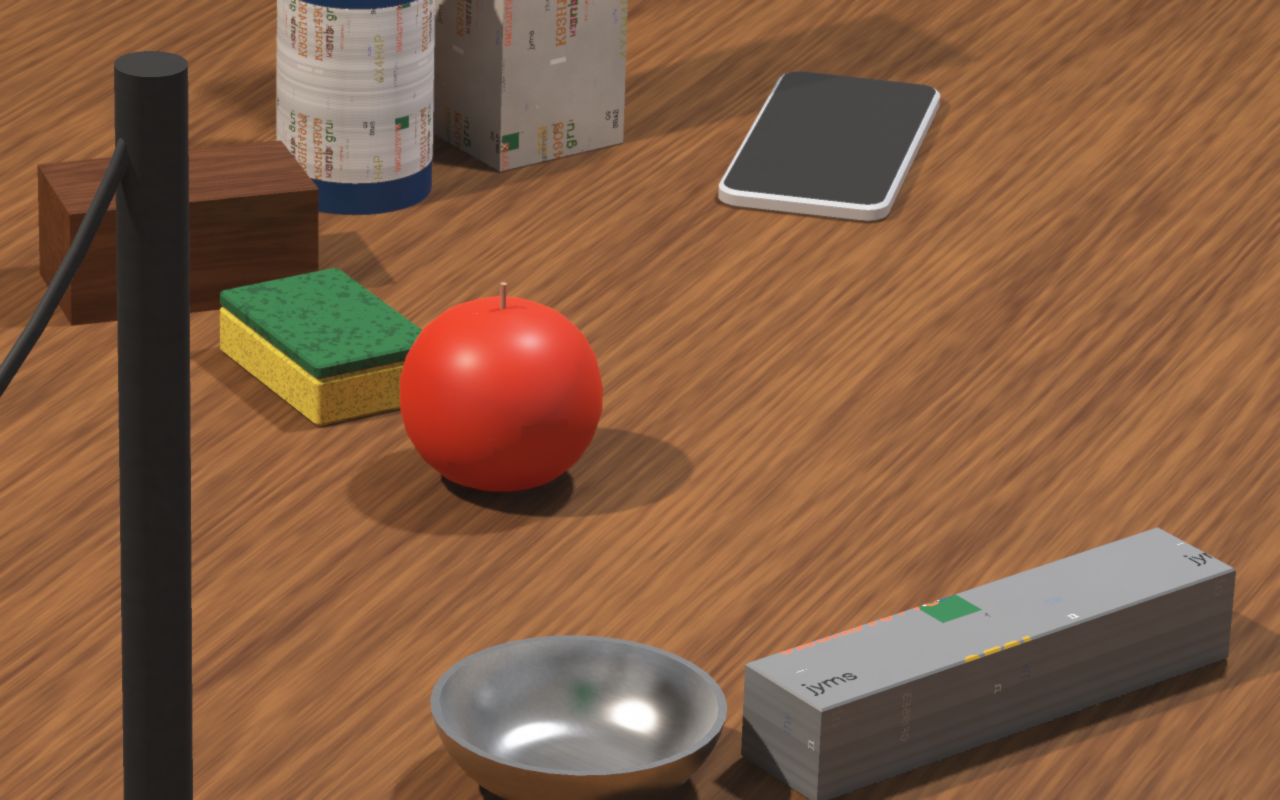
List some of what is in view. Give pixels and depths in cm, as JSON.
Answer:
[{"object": "bowl", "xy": [578, 718], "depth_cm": 170.3}, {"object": "box", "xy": [985, 663], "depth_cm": 169.4}]

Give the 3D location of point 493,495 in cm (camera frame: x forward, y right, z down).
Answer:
(188.0, -5.6, 3.7)

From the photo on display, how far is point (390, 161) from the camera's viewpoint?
6.974 feet

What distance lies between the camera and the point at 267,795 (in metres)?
1.661

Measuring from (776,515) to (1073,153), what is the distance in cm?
41.3

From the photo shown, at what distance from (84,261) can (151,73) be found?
2.087 feet

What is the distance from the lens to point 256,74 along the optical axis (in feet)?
7.492

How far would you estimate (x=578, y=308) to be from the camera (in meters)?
2.046

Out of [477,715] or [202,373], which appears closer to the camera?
[477,715]

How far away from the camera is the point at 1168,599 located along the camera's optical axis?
174.2 cm

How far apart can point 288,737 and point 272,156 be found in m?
0.422

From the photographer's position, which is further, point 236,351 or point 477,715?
point 236,351

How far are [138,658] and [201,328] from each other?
577mm

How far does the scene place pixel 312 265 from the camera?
2040 mm

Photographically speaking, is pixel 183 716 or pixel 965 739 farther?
pixel 965 739

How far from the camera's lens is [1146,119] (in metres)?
2.267

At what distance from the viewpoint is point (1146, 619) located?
68.46 inches

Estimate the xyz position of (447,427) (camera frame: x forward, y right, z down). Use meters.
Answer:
(1.847, -0.073, 0.010)
